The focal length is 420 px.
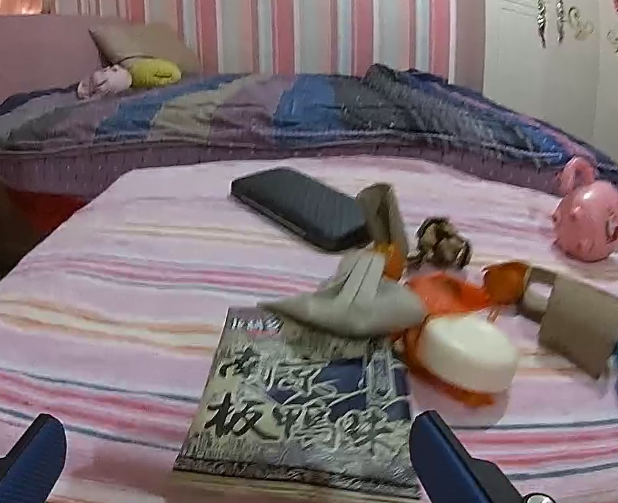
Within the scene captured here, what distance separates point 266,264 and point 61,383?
0.572 ft

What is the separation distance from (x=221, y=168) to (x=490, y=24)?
2.16 metres

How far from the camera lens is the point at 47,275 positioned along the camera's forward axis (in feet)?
0.92

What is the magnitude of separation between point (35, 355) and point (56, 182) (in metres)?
0.98

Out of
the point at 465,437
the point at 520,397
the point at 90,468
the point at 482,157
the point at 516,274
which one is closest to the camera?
the point at 90,468

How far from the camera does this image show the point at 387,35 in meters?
2.56

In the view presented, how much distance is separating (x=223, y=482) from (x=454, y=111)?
115.8 centimetres

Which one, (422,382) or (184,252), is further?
(184,252)

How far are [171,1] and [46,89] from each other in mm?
1492

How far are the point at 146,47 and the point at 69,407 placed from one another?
2.61 m

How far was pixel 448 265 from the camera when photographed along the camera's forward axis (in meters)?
0.34

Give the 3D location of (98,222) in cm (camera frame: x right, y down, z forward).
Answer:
(-20.0, -3.2, 37.0)

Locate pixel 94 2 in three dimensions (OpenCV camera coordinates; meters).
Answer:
(-1.307, -1.710, 2.173)

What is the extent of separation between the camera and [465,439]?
181 mm

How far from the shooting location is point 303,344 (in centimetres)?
21.2

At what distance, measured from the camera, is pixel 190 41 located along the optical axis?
2.64m

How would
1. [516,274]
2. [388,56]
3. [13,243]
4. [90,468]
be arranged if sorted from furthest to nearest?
[388,56] > [13,243] > [516,274] > [90,468]

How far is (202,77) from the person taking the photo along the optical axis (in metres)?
2.11

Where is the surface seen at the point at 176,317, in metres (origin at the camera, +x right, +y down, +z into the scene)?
(-0.083, 0.041, 0.254)

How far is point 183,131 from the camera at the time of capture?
954 mm

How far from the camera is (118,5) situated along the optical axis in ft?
8.14

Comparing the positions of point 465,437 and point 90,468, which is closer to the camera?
point 90,468
